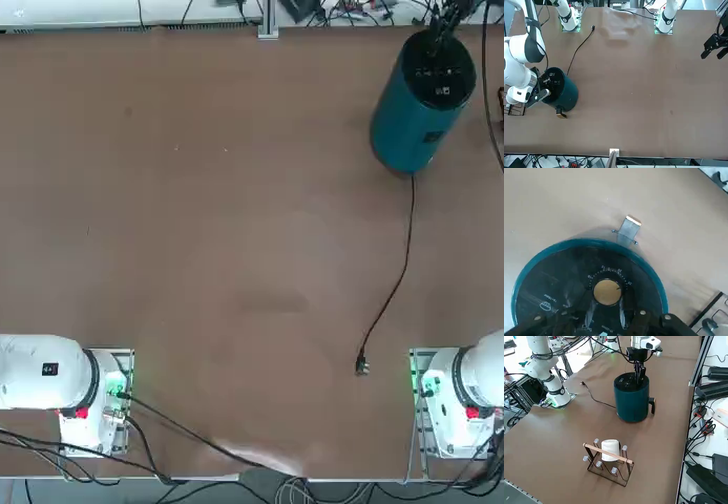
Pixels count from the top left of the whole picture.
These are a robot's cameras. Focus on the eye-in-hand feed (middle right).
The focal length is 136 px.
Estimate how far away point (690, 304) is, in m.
0.46
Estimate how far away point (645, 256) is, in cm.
43.1
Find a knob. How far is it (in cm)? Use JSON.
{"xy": [607, 292], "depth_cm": 14.9}
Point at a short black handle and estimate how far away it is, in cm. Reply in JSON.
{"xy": [629, 230], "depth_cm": 27.9}
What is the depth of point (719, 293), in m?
0.45
